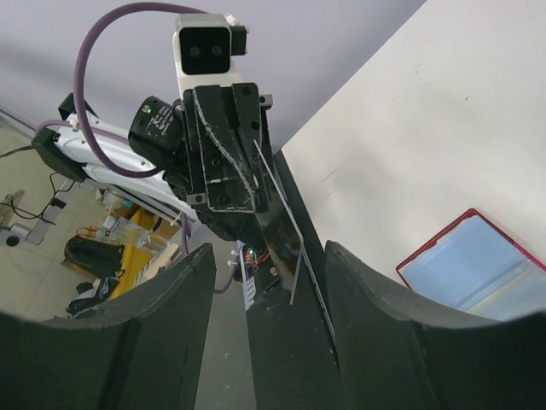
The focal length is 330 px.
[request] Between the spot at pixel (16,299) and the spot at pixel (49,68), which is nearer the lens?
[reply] spot at pixel (49,68)
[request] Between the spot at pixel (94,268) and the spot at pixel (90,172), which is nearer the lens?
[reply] spot at pixel (90,172)
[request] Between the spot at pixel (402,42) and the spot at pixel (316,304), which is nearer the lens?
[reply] spot at pixel (316,304)
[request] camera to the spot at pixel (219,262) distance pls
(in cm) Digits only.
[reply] 69
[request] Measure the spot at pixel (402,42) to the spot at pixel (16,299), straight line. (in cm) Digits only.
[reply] 284
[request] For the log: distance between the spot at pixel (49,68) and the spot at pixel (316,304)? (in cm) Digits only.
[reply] 70
